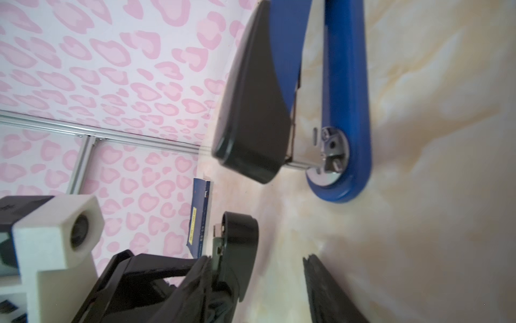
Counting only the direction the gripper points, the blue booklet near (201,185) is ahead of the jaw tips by 0.340 m.
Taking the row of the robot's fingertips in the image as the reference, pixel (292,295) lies below it.
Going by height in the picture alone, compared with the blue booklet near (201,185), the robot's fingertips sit lower.
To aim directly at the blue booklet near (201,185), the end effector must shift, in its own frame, down.
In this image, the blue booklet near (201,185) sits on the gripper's left.
